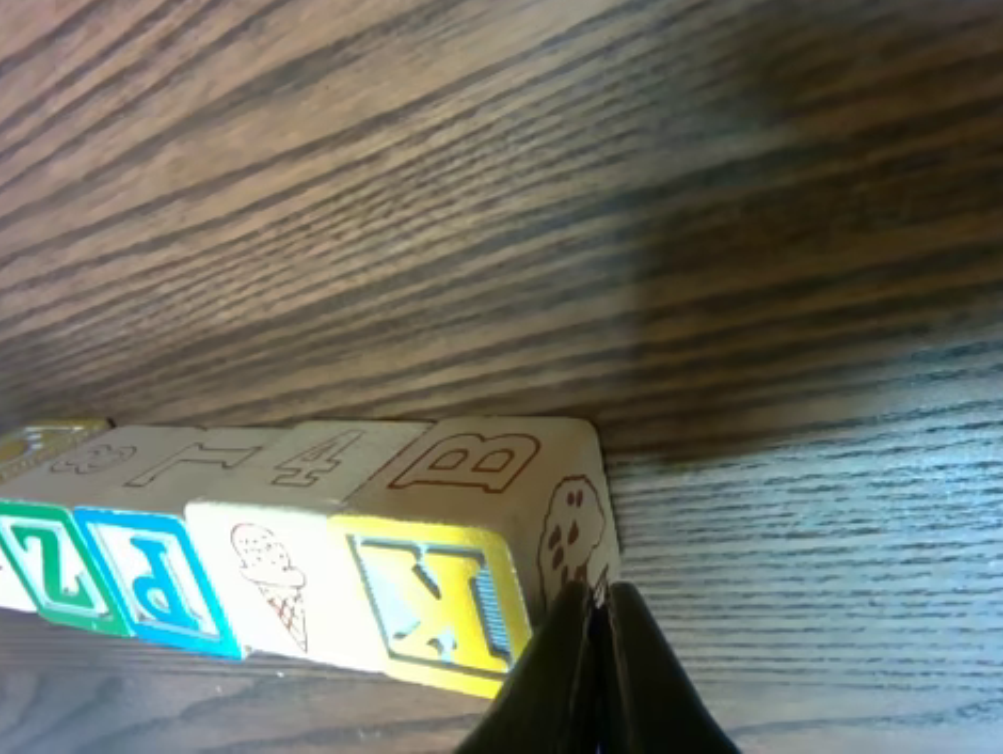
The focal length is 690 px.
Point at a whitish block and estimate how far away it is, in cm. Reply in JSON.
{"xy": [284, 575], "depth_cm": 10.3}
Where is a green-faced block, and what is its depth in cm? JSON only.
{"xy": [33, 528], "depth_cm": 12.8}
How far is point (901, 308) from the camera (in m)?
0.086
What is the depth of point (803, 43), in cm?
7.7
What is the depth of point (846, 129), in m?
0.079
